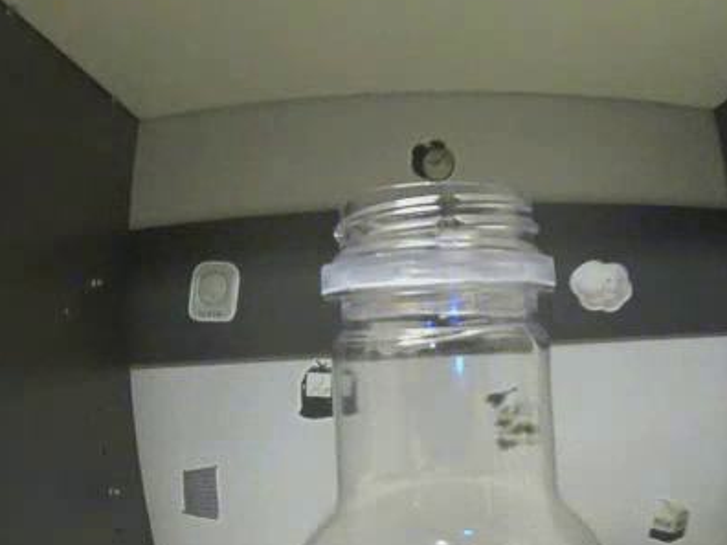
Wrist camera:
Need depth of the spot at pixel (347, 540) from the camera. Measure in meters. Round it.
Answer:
I'd estimate 0.09m.
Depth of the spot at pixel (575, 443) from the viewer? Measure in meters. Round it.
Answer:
The camera is 0.39m from the spot at pixel (575, 443).
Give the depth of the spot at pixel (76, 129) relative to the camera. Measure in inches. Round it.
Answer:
14in, roughly.
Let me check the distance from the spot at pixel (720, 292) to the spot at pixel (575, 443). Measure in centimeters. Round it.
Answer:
Straight line: 18cm.
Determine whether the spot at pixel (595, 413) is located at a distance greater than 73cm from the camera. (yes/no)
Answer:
no
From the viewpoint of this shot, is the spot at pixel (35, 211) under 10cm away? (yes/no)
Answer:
no
